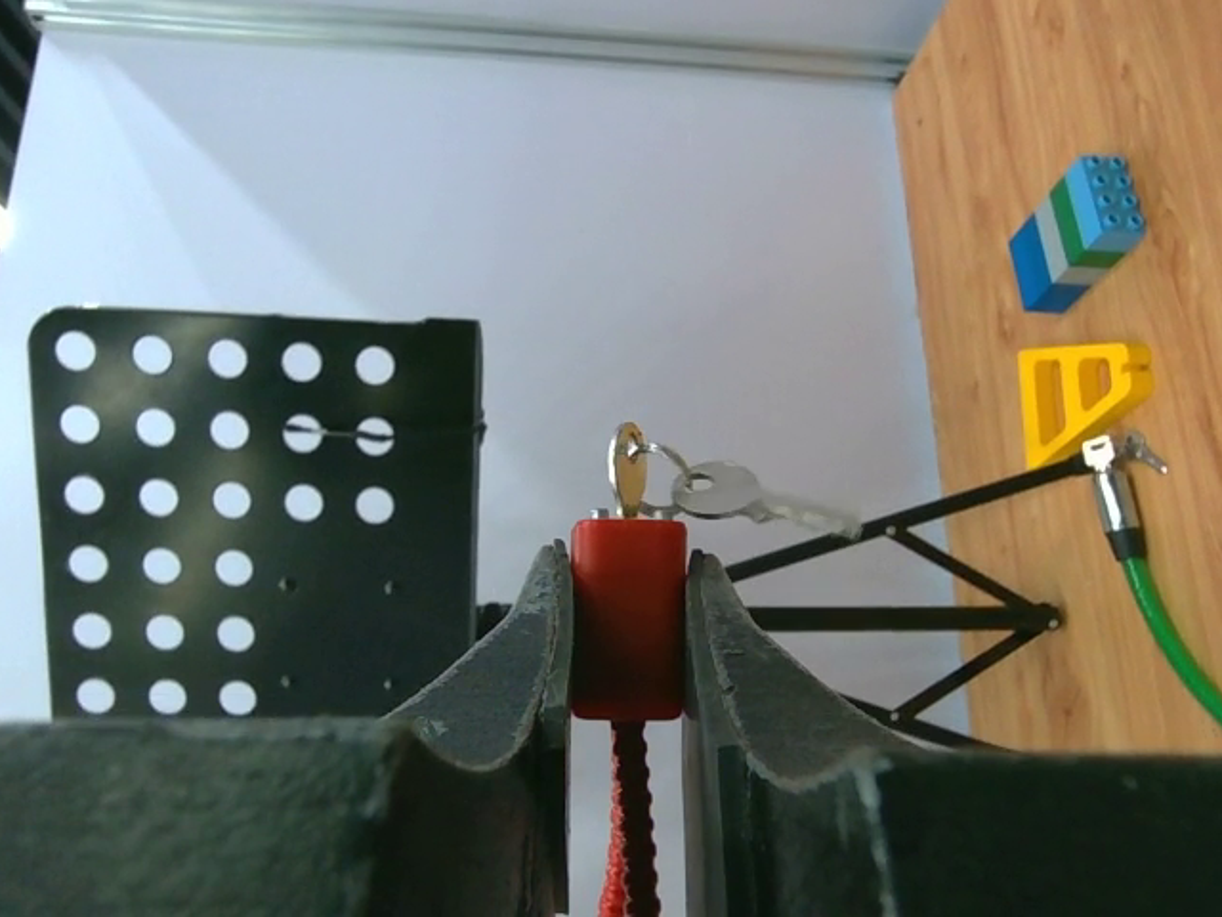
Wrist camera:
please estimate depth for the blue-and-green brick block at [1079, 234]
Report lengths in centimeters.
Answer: about 54.9 cm
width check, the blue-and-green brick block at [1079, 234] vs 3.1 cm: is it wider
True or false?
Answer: true
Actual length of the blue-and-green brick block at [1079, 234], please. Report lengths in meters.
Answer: about 0.102 m
